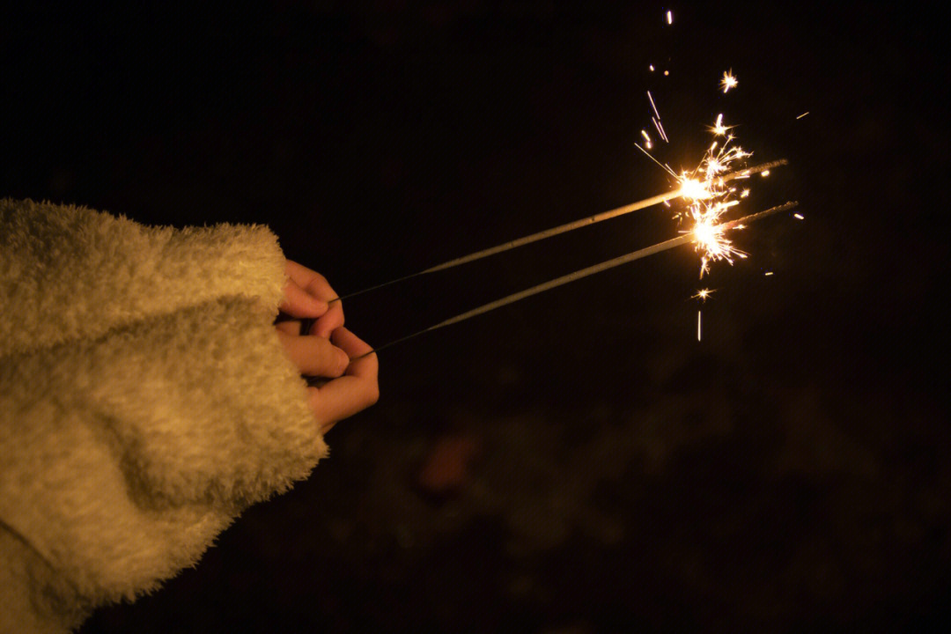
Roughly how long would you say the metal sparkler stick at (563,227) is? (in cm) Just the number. 20.0
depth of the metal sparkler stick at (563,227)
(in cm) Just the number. 26.5
